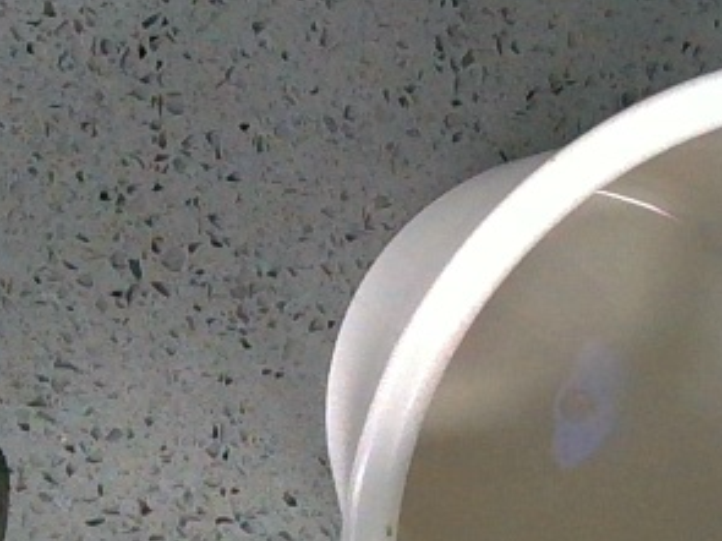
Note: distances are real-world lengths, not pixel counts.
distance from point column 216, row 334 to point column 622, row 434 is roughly 0.07 m
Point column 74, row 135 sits 0.16 m from the camera.
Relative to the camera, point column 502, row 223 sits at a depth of 0.08 m.
